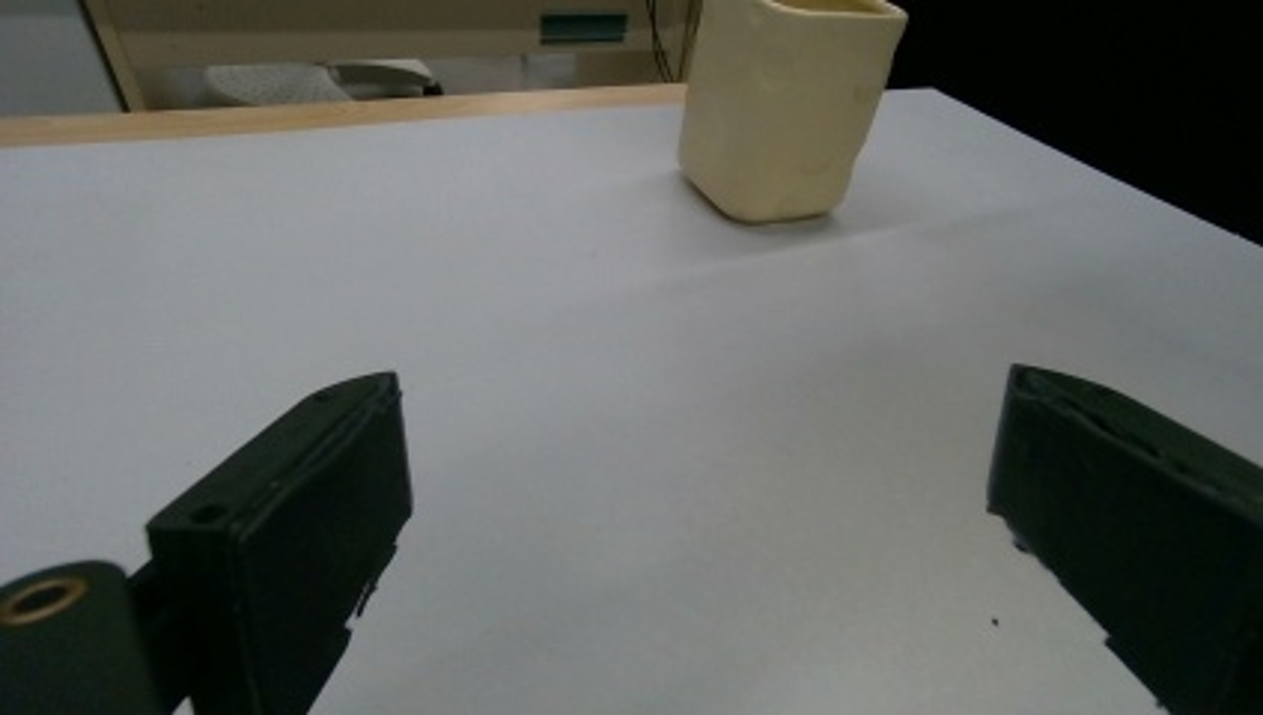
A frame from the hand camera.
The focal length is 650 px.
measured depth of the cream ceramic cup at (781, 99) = 30.6 cm
